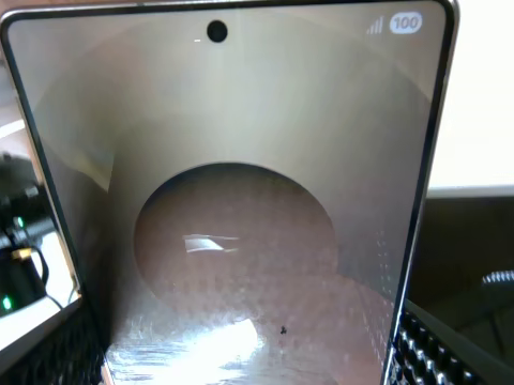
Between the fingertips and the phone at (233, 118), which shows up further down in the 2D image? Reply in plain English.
The fingertips are further down in the 2D image.

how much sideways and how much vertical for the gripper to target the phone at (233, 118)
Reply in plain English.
In its own frame, the gripper should go toward the phone by 0 centimetres to the left and 5 centimetres up.

